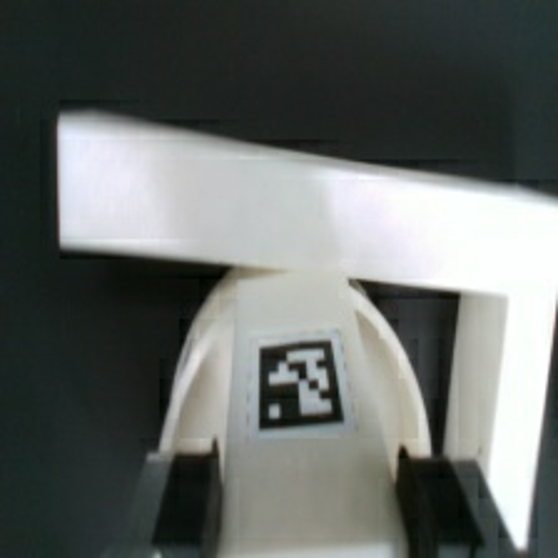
Operator: How much extra distance from the camera does the white bracket located at [275, 200] have compared with the tagged leg located at [287, 374], in centimetres?
Robot: 3.9 centimetres
Operator: Which one's further back, the surface at [300, 198] or the surface at [165, 397]?
Robot: the surface at [165, 397]
Operator: Which is further off, the surface at [424, 359] or the surface at [227, 73]?
Robot: the surface at [424, 359]
Operator: What's the distance to the surface at [3, 188] from the camera position, in centimetres?
Robot: 14.4 centimetres
Operator: Depth estimate for the surface at [173, 342], please. Give it in centimetres.
Robot: 15.9 centimetres
Operator: What's the distance to the surface at [36, 514] from the camera position, in centimetres?
Robot: 16.1 centimetres
